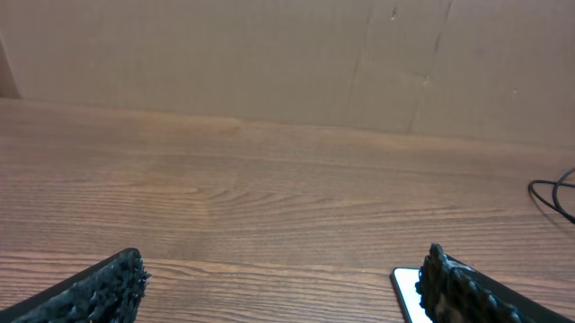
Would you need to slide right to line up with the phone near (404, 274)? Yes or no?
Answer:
yes
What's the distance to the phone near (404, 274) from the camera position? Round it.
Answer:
12 in
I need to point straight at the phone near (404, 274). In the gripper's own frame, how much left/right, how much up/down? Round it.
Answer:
right: 5 in / down: 6 in
